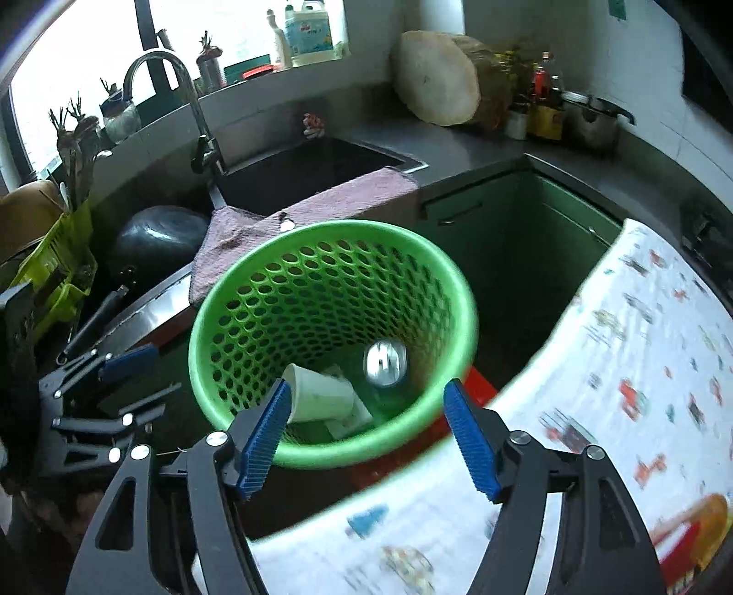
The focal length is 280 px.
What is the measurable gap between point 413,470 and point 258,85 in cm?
87.0

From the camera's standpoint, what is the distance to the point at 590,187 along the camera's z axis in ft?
1.395

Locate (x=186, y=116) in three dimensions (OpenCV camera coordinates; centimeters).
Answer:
(-46.0, -50.5, 48.3)

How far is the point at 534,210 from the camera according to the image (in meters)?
0.598

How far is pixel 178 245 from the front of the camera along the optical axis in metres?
0.420

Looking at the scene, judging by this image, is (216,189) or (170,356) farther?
(216,189)

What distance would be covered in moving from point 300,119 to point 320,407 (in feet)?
2.492

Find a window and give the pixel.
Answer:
(90, 59)

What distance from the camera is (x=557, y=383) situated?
18.9 centimetres

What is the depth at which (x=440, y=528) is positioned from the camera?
0.458ft

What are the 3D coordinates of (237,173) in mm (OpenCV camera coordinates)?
(-321, -349, 597)

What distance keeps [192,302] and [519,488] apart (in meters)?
0.374

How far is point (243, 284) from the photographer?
309 millimetres

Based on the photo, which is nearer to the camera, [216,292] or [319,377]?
[216,292]

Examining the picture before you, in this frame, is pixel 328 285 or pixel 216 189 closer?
pixel 328 285

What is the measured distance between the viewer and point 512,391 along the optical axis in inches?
7.72

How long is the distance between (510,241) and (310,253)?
62.8 centimetres

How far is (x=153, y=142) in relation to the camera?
0.473 m
